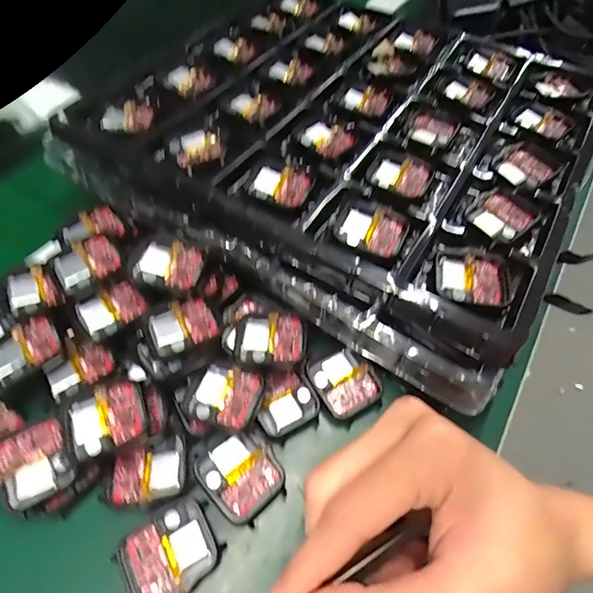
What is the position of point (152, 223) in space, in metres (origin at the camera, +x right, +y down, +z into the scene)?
(-0.094, -0.048, 0.283)

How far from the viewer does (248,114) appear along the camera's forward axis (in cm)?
32.3

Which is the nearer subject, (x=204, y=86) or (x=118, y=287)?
(x=118, y=287)

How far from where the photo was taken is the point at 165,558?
0.211 metres

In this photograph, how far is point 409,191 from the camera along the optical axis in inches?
11.12

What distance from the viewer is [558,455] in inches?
43.38

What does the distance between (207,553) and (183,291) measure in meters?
0.139

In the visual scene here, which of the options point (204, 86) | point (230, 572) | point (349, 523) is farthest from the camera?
point (204, 86)

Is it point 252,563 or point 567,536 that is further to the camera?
point 252,563

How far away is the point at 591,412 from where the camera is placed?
1.043 m

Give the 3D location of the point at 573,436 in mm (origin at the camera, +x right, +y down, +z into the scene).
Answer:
(719, 363, 1083)

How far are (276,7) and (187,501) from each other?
1.461 ft

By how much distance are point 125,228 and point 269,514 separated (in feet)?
0.670

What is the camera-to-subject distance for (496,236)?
0.871 ft

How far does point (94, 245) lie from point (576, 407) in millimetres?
1187

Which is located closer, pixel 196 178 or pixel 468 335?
pixel 468 335

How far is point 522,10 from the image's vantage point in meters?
0.454

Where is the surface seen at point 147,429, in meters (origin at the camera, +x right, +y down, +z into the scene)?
(-0.079, 0.070, 0.228)

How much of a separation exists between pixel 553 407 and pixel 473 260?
3.488 ft

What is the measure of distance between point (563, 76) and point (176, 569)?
460 millimetres

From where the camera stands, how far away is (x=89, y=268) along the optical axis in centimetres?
26.2

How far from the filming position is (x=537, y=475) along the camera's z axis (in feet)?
3.756

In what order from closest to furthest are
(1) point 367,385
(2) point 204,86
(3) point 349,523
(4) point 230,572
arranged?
(3) point 349,523 → (4) point 230,572 → (1) point 367,385 → (2) point 204,86
